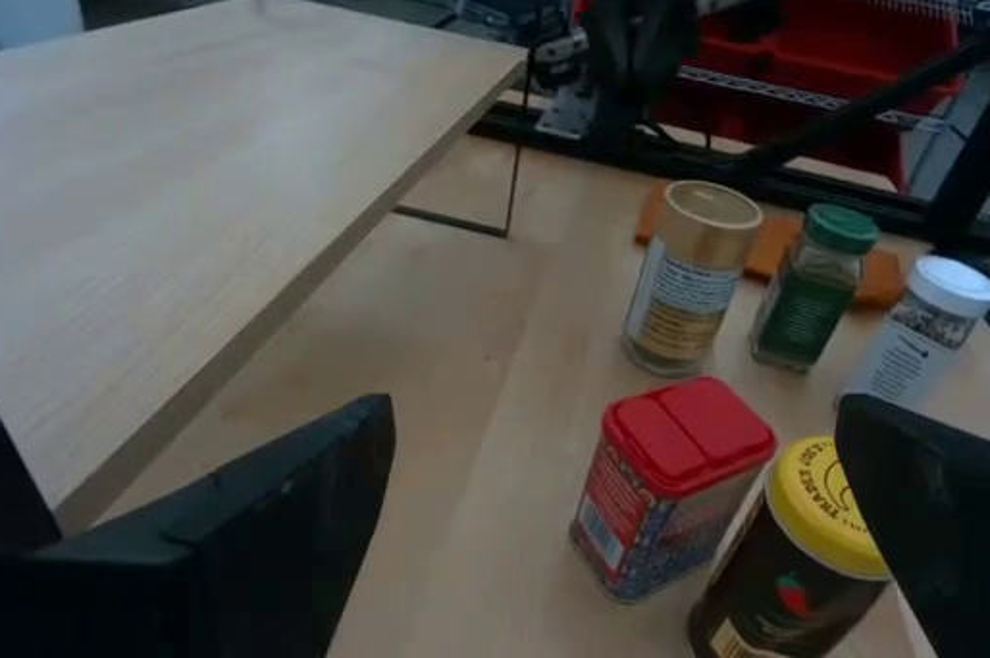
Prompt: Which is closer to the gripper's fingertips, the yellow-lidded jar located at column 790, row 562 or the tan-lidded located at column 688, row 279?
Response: The yellow-lidded jar is nearer.

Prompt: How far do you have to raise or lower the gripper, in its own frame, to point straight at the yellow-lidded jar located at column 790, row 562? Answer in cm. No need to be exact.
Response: The up/down offset of the yellow-lidded jar located at column 790, row 562 from the tool axis, in the gripper's frame, is 9 cm down.

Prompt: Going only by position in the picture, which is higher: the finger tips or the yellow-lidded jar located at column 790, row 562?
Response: The finger tips are higher in the picture.

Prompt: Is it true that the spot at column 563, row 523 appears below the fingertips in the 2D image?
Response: Yes.

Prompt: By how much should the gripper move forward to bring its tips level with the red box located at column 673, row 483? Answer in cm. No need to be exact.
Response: About 10 cm.

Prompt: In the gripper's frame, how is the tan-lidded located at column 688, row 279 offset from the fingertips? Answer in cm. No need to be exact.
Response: The fingertips will meet the tan-lidded located at column 688, row 279 after a gripper-frame move of 6 cm to the right, 5 cm down and 25 cm forward.

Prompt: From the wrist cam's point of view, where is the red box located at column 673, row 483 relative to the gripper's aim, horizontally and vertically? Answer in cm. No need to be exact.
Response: Roughly 3 cm to the right and 8 cm down.

